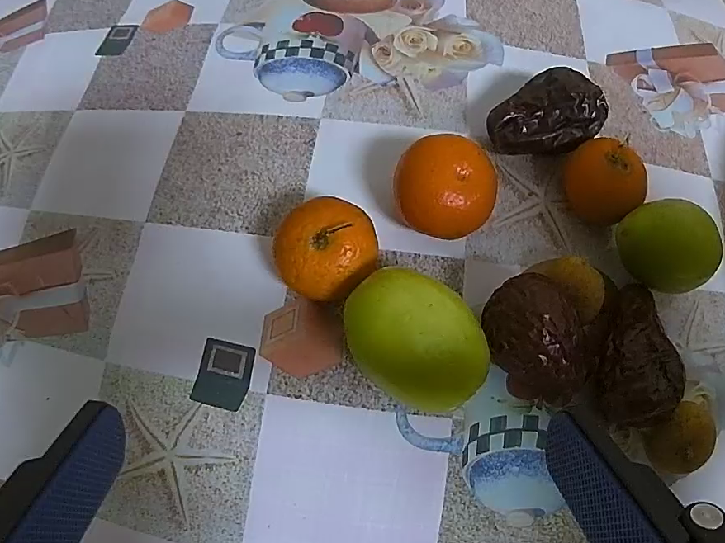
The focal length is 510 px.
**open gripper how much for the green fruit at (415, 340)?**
5.0 centimetres.

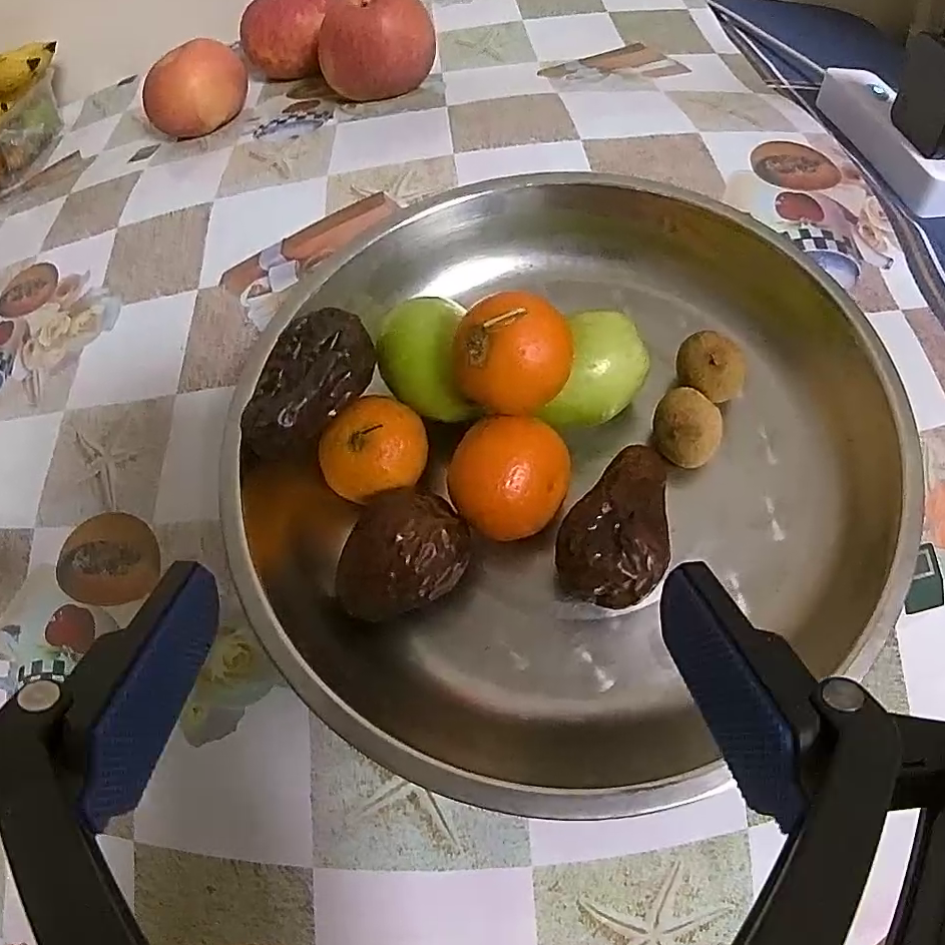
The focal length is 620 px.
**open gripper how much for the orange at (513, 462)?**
3.7 centimetres.

